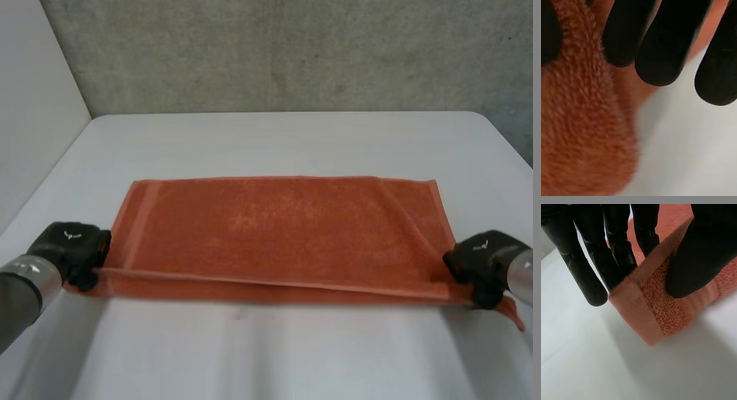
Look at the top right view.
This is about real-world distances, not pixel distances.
straight-line distance the spot at (652, 189) to the spot at (678, 141) - 31 millimeters
straight-line distance the spot at (685, 136) to the spot at (690, 139) - 3 millimeters
straight-line distance the spot at (690, 166) to the spot at (712, 137) - 24 millimeters
